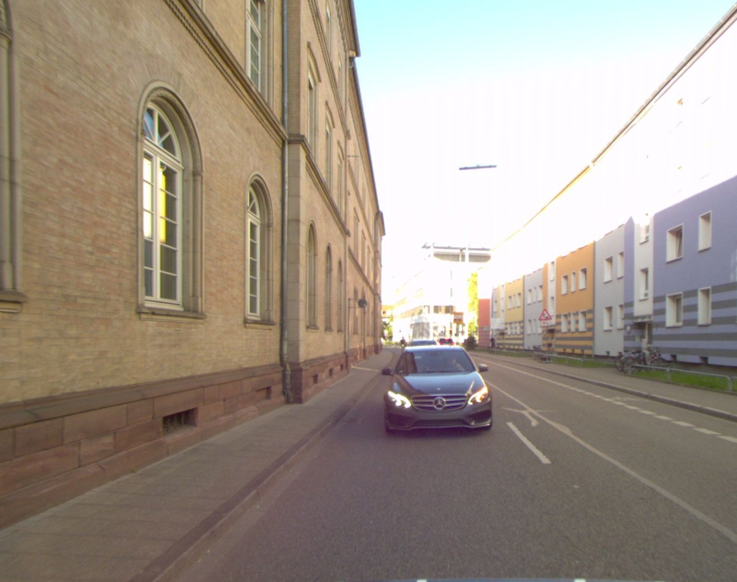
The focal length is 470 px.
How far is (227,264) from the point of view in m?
8.10

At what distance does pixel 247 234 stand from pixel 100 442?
5.69m

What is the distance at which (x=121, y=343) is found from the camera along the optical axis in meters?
5.37

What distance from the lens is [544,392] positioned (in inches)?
538

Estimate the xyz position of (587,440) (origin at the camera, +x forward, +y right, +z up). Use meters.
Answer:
(7.05, 3.59, -2.43)

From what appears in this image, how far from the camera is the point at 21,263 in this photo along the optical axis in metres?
4.26

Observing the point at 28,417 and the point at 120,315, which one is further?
the point at 120,315

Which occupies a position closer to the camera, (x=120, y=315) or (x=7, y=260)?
(x=7, y=260)

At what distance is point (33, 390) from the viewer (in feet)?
13.9

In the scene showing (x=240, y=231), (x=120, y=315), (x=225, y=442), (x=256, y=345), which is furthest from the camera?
(x=256, y=345)

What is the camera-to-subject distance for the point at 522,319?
4416cm

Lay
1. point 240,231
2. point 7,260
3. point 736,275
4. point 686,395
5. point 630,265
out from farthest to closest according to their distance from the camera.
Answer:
1. point 630,265
2. point 736,275
3. point 686,395
4. point 240,231
5. point 7,260

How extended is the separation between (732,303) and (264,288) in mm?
14977

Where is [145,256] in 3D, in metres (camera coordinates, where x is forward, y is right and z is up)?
(6.33, -2.75, 0.39)

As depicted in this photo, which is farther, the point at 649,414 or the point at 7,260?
the point at 649,414

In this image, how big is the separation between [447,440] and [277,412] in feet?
12.9

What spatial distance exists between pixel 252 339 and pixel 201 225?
100 inches

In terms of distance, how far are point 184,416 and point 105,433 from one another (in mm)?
1519

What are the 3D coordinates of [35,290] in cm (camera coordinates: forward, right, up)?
(437, -280, -3)

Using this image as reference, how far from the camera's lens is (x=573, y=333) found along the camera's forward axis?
30.5 m

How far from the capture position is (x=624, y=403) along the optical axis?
38.0 feet

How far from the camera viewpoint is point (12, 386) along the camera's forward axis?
13.2ft

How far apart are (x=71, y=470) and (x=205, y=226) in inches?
155
